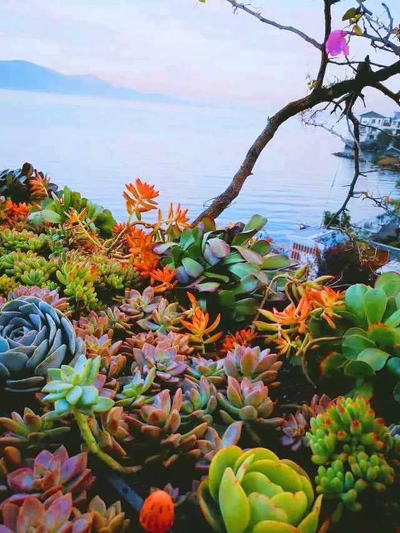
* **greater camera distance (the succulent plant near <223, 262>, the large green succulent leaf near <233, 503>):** succulent plant
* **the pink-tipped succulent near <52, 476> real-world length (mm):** 75
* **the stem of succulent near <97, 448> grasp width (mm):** 8
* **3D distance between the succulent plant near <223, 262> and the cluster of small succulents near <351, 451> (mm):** 430
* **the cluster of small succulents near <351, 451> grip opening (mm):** 73
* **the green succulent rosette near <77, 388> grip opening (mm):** 54
